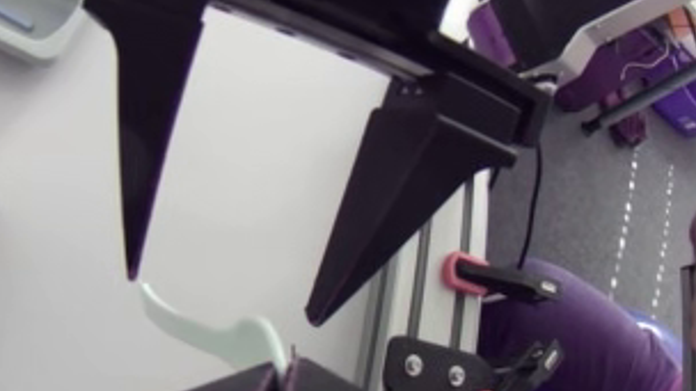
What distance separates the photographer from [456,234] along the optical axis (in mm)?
413

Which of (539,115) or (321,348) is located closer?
(539,115)

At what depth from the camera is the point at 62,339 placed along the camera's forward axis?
0.285 metres

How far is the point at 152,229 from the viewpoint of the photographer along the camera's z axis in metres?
0.337

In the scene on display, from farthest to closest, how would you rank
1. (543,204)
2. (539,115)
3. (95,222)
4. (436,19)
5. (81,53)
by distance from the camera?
(543,204)
(81,53)
(95,222)
(539,115)
(436,19)

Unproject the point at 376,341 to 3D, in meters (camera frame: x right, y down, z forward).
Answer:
(0.022, 0.106, 0.365)

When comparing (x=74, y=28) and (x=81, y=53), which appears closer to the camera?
(x=74, y=28)

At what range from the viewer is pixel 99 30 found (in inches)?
14.41

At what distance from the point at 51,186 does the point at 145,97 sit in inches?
9.67

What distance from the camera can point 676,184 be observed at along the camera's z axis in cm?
230.4

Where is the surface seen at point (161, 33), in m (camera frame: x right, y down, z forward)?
(-0.044, -0.040, 0.115)

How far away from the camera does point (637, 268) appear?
1.890 m

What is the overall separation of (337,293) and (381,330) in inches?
8.65

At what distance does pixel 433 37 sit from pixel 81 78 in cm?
30.7

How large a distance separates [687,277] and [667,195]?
6.582 feet

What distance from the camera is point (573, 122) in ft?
6.396

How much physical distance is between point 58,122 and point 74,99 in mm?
22

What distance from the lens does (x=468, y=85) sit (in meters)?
0.148

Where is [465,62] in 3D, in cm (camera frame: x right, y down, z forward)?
(3.6, -4.0, 15.2)

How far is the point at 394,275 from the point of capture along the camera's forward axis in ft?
1.233

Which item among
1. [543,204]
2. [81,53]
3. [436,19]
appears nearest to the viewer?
[436,19]

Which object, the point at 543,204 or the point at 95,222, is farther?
the point at 543,204

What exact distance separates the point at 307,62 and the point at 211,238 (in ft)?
0.610
